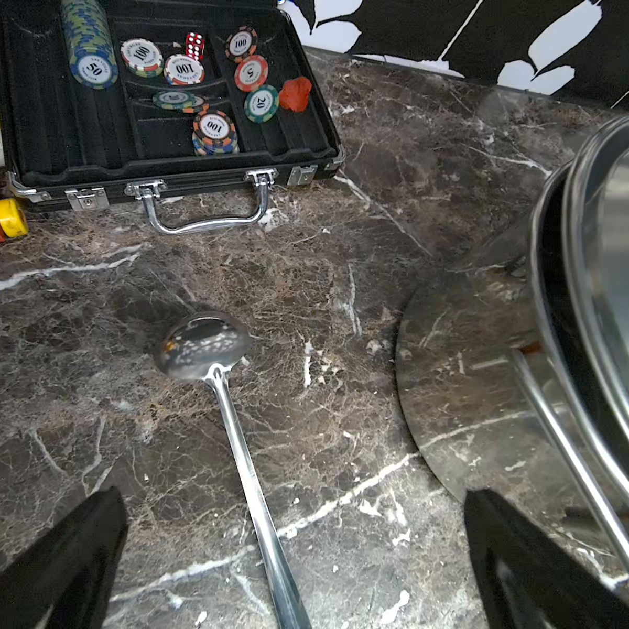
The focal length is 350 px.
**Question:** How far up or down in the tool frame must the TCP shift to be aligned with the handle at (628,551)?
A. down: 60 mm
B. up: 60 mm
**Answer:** A

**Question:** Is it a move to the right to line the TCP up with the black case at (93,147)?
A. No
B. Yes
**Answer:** A

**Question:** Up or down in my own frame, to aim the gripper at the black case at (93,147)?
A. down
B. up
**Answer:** B

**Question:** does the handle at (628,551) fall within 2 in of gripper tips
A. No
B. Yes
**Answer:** A

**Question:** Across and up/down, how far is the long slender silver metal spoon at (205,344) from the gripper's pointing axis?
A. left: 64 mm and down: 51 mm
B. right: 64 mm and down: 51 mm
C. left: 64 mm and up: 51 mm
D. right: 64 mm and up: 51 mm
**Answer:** A

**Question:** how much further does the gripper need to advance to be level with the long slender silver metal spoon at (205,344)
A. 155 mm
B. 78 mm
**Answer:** A

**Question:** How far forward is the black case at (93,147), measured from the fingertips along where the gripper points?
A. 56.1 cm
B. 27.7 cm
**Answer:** B

